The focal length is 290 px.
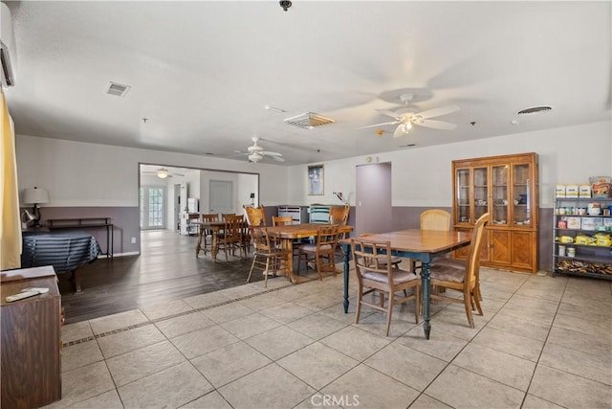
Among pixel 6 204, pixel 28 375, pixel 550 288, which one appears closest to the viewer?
pixel 28 375

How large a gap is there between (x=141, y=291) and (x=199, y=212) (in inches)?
247

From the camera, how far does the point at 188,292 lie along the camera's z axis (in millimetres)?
3779

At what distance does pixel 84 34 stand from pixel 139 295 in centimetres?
291

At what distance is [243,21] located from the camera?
1.95 meters

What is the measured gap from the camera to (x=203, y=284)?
4160 millimetres

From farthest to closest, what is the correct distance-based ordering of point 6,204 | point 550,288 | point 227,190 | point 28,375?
point 227,190 → point 550,288 → point 6,204 → point 28,375

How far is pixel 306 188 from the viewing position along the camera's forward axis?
8977mm

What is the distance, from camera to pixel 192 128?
4.75 metres

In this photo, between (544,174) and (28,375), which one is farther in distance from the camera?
(544,174)

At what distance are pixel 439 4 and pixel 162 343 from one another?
3233 millimetres

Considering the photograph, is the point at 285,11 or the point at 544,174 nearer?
the point at 285,11

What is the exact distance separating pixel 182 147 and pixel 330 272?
4.17 metres

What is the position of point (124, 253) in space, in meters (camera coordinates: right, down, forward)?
(-4.02, 1.08, 6.39)

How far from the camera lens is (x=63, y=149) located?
18.7 feet

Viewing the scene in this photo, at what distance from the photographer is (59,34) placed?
6.82ft

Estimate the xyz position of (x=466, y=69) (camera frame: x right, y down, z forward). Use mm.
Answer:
(1455, -1225, 2619)

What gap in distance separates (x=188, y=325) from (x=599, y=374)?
3.26 m

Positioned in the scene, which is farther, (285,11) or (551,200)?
(551,200)

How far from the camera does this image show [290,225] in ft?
17.9

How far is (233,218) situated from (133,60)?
3.84 meters

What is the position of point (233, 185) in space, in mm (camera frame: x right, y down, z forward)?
(-2680, -710, 10703)

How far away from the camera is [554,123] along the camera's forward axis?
4.41 m
